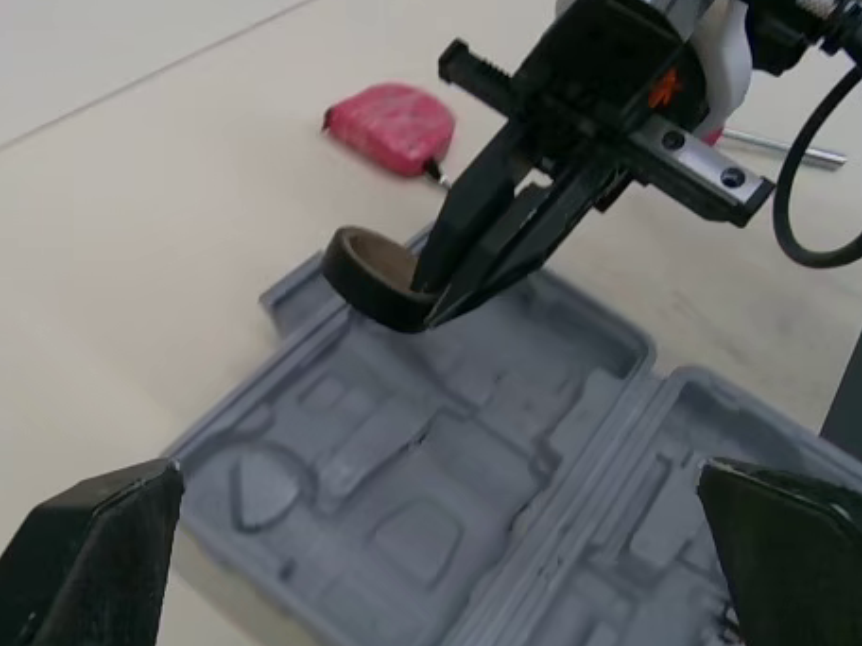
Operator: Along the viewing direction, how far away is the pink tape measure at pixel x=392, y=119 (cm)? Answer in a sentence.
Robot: Looking through the camera, the pink tape measure at pixel x=392, y=119 is about 40.3 cm away.
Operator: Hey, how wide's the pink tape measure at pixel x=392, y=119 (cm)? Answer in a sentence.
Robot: The span of the pink tape measure at pixel x=392, y=119 from edge to edge is 7.0 cm.
